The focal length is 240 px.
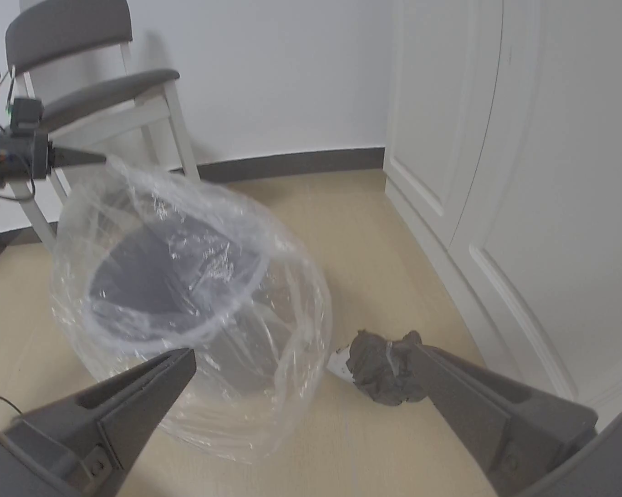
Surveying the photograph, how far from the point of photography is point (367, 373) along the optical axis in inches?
9.73

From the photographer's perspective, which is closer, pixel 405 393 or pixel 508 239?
pixel 405 393

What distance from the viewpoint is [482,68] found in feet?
0.790

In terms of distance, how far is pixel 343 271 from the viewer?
53.1 cm

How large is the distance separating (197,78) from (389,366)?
941mm

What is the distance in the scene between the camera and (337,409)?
0.319m

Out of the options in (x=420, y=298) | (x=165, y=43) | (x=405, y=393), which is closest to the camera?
(x=405, y=393)

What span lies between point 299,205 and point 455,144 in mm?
489

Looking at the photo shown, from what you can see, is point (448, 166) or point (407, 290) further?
point (407, 290)

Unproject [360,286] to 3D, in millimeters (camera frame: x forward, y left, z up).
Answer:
(499, -106, -81)

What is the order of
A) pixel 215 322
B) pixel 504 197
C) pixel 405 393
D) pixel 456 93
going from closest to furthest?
pixel 215 322 → pixel 405 393 → pixel 504 197 → pixel 456 93

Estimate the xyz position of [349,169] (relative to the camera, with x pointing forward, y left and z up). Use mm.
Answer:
(928, -160, 323)

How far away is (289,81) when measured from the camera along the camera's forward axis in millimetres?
687

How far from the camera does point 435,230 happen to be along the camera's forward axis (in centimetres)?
47.7

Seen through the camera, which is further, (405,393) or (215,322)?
(405,393)

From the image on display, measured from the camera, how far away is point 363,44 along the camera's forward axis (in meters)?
0.620

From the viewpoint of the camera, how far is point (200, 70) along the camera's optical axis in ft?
2.033

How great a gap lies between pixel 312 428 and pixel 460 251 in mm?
385

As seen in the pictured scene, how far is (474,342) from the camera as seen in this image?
37.6 cm

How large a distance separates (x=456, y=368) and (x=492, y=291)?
1.098 ft

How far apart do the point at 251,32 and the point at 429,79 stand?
0.591m

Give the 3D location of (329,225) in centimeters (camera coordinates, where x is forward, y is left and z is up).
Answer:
(66.3, -5.3, 6.6)

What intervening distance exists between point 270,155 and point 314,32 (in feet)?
1.548
